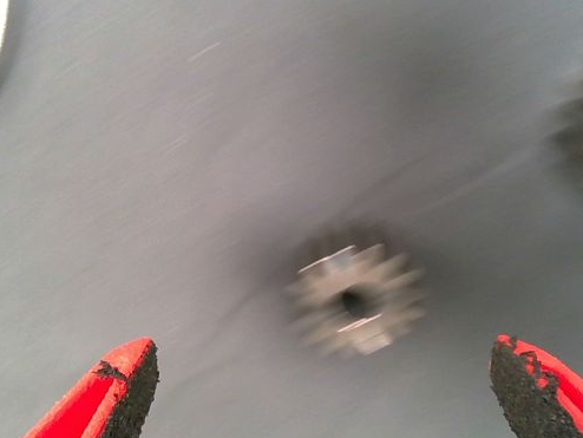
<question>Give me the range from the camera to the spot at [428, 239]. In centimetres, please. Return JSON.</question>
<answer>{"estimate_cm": 16.5}</answer>
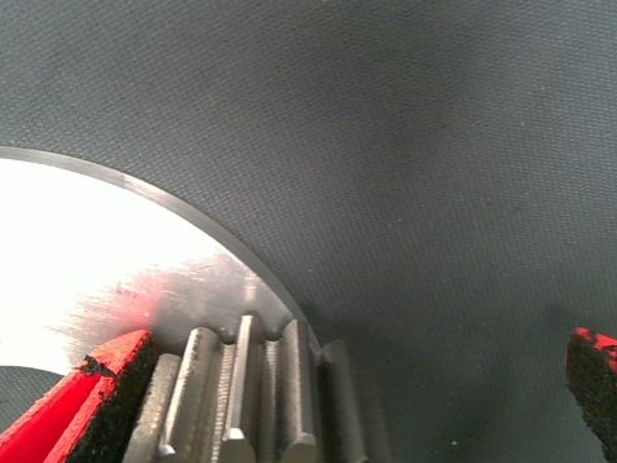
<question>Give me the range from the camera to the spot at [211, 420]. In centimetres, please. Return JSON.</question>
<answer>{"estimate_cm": 7.8}</answer>
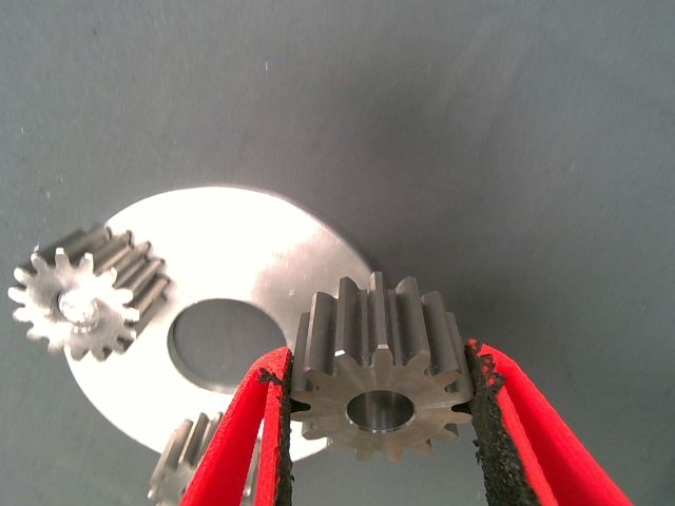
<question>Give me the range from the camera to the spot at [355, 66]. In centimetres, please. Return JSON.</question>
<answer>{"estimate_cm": 14.1}</answer>
